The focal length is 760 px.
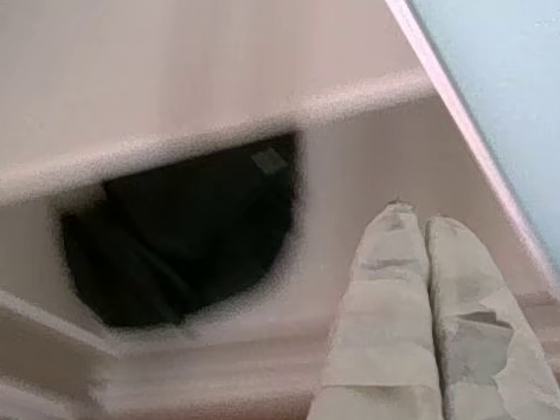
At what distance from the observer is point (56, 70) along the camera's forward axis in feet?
2.81

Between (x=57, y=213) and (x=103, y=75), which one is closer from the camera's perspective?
(x=103, y=75)

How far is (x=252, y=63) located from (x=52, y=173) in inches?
9.03

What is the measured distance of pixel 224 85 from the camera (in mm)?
712

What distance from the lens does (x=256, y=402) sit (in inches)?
44.06

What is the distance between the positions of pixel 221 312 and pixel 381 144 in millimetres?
359

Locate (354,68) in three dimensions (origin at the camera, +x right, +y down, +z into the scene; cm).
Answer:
(6.4, -11.7, 64.1)

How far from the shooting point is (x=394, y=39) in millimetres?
632

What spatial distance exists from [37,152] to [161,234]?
358 millimetres

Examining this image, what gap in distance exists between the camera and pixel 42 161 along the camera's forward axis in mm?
793

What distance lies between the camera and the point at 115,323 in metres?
1.16

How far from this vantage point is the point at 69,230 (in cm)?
119.0

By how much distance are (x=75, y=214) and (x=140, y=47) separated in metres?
0.46

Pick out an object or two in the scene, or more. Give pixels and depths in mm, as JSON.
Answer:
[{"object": "door", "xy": [536, 62], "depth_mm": 487}, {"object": "bag", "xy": [180, 240], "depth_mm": 1135}]

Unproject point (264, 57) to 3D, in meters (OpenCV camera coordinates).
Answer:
(-0.012, -0.136, 0.703)

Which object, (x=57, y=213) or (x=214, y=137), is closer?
(x=214, y=137)

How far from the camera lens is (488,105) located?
0.53 m

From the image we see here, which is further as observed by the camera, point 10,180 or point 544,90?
point 10,180
